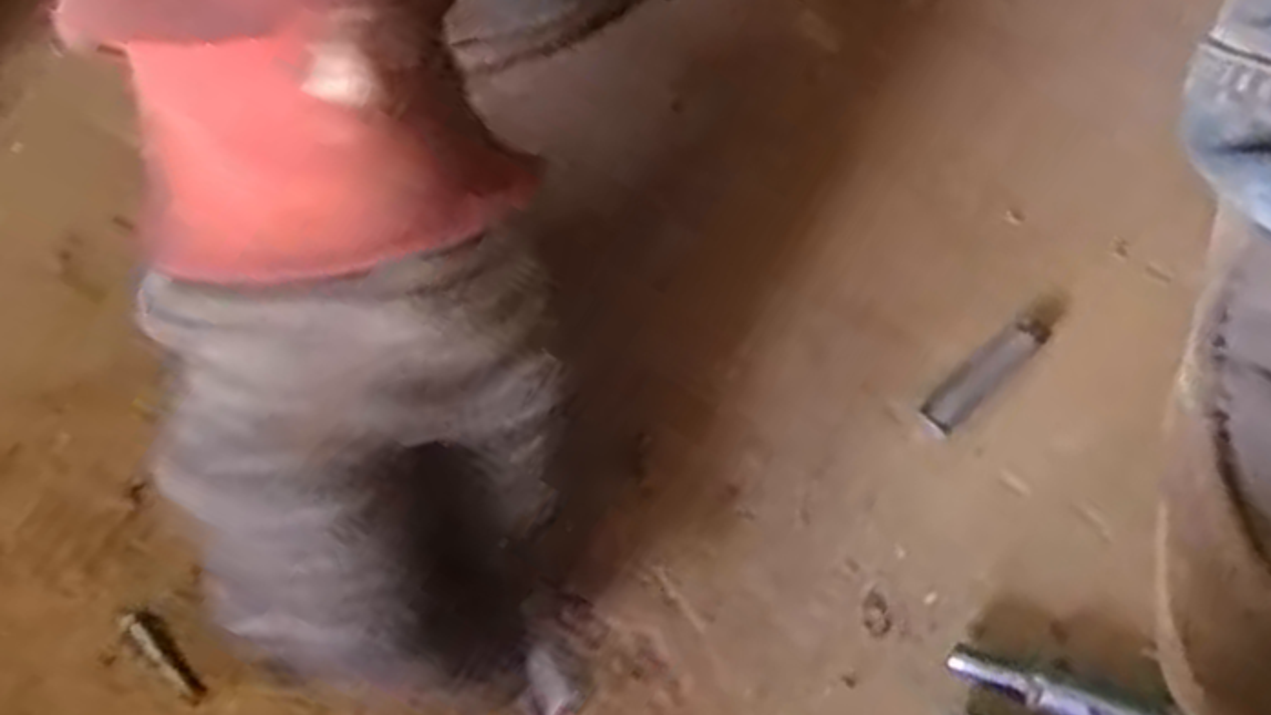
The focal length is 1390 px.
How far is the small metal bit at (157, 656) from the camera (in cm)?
36.3
